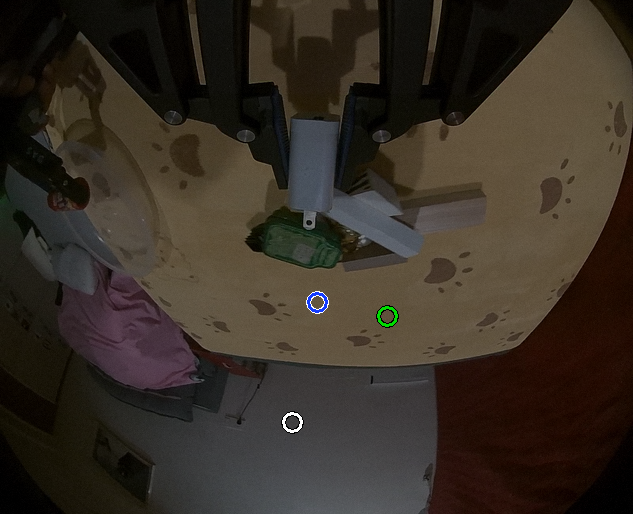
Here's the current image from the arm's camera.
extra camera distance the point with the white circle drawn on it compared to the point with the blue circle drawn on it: 40.4 inches
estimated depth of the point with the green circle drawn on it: 12.7 inches
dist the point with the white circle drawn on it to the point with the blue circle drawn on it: 60.6 inches
